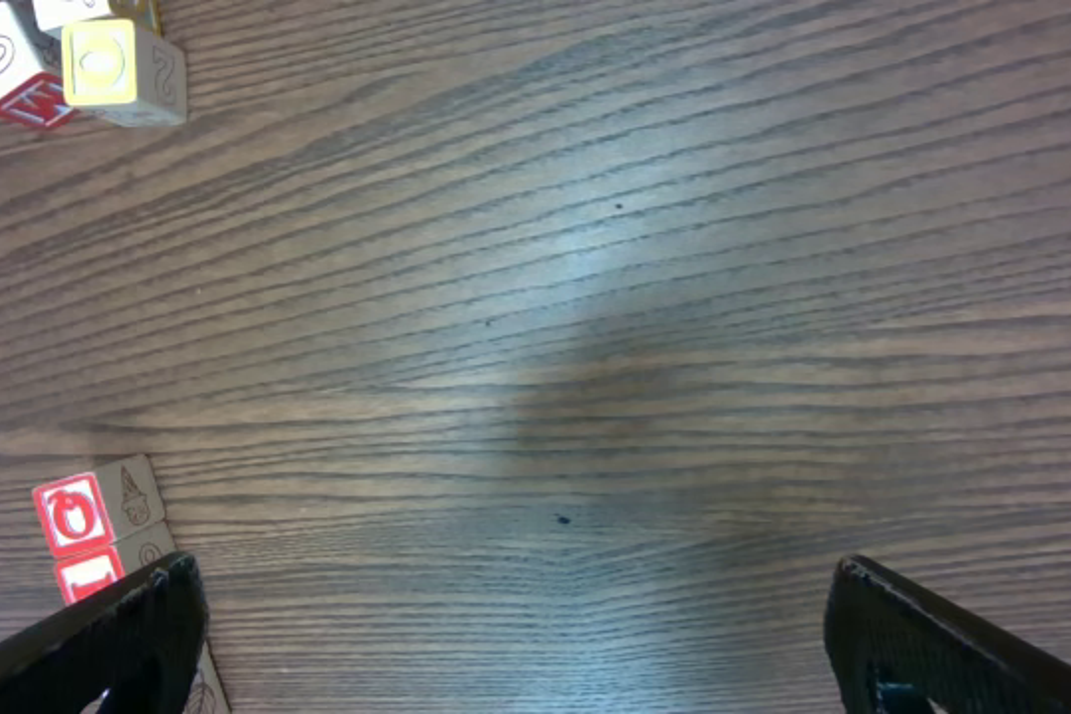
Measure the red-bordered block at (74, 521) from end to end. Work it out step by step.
Real span ~ 2.9 cm
Edges: (62, 481), (84, 551)
Apparent span = sqrt((84 - 62)**2 + (551 - 481)**2) = 73 px
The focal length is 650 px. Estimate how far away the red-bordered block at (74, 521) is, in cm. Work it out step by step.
Distance = focal length * real span / apparent span = 650 * 2.9 / 73 = 25.8 cm
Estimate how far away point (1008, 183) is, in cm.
22.0
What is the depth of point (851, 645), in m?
0.09
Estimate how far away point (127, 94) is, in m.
0.23
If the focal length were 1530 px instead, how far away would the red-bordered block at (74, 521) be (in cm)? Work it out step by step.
Distance = focal length * real span / apparent span = 1530 * 2.9 / 73 = 60.8 cm
